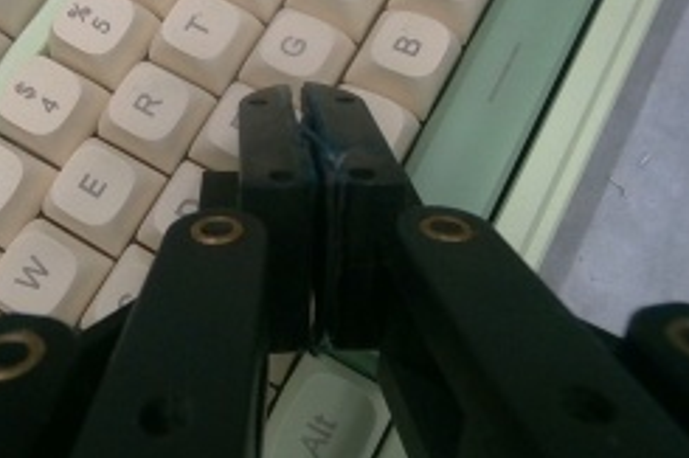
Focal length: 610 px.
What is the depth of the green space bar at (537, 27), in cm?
11.2
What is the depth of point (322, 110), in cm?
9.7
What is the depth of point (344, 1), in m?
0.12
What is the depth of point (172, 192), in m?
0.11
